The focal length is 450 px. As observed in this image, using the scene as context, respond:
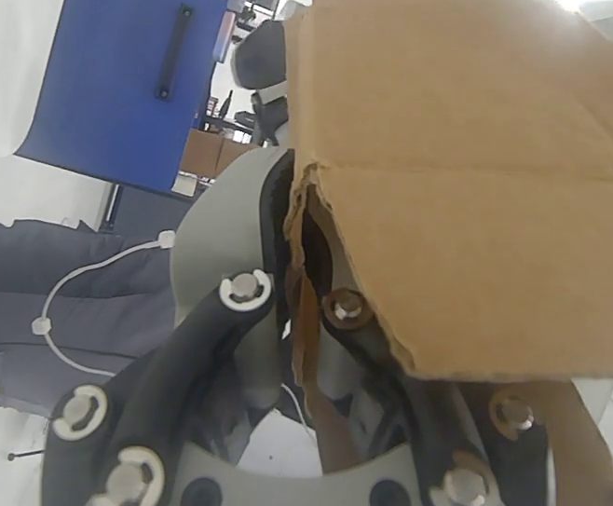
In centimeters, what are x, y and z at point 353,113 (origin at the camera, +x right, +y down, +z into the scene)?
(1.1, -3.3, 10.4)

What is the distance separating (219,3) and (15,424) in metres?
4.119

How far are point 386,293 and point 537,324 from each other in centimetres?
2.6

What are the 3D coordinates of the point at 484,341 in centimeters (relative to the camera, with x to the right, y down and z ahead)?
(2.9, 1.4, 7.5)

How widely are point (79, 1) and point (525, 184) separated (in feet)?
2.173

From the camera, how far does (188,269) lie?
0.109 meters

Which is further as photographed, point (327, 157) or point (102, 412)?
point (327, 157)

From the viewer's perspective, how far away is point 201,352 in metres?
0.078

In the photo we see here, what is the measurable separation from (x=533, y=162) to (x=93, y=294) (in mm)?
939

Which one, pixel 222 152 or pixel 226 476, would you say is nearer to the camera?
pixel 226 476

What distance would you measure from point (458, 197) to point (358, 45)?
0.054m

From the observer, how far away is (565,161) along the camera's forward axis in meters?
0.099

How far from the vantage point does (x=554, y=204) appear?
92 mm

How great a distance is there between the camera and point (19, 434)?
3.738m

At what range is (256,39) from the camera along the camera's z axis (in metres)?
0.270

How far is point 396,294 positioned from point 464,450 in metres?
0.025

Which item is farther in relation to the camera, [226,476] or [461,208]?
[461,208]

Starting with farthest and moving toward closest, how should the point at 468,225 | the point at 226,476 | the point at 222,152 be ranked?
the point at 222,152 → the point at 468,225 → the point at 226,476

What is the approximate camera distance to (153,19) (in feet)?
1.926

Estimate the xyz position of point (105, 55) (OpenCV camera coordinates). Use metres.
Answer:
(-0.282, -0.274, 0.585)

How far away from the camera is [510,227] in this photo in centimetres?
8.8

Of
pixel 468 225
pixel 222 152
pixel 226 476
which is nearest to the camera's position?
pixel 226 476

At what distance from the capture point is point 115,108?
2.021ft
